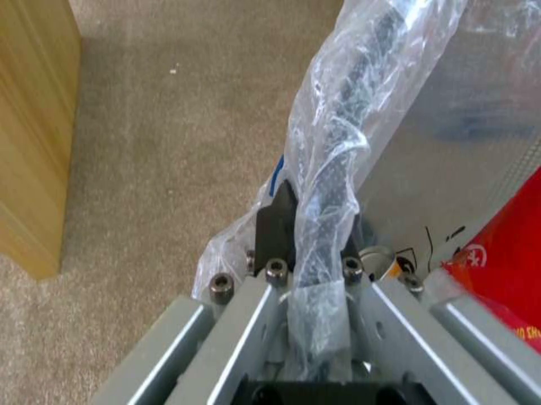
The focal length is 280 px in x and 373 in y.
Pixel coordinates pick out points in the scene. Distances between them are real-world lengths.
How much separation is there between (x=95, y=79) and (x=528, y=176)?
63.0 centimetres

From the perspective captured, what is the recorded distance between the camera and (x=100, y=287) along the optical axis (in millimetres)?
361

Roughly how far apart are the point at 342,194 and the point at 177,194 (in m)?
0.371

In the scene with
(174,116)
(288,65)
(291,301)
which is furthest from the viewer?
(288,65)

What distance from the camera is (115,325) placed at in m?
0.343

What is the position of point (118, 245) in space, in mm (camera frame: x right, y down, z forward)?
(-214, 44, 388)

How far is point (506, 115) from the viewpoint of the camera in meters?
0.151

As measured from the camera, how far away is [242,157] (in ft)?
1.583

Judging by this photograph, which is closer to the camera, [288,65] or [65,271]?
[65,271]

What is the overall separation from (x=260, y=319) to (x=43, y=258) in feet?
1.234

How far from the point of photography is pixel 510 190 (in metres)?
0.174

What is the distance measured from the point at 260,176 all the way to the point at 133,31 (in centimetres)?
39.7

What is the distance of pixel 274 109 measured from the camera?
54.6cm

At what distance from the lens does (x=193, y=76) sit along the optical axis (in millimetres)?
557

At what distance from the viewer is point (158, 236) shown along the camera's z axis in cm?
40.1

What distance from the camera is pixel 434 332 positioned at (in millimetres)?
74

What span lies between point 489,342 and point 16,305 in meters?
0.465

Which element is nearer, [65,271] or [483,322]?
[483,322]

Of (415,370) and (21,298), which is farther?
(21,298)

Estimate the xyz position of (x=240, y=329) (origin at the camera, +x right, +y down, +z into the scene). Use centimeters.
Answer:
(-0.8, 2.7, 7.7)

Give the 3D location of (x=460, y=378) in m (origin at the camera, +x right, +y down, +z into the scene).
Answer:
(0.045, 0.031, 0.063)

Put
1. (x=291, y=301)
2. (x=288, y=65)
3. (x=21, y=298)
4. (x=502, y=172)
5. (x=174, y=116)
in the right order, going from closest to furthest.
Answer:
1. (x=291, y=301)
2. (x=502, y=172)
3. (x=21, y=298)
4. (x=174, y=116)
5. (x=288, y=65)

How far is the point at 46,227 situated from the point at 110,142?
6.13 inches
